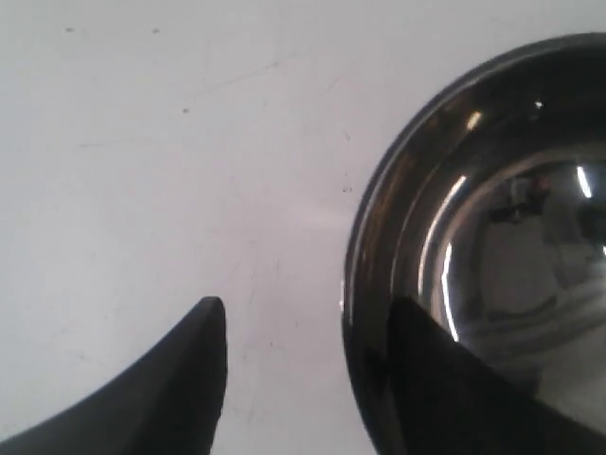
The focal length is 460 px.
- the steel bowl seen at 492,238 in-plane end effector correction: 5.5 centimetres to the right, 1.5 centimetres up
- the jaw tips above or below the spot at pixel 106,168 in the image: below
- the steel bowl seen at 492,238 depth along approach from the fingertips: 2.5 centimetres
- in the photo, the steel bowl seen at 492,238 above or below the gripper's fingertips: above
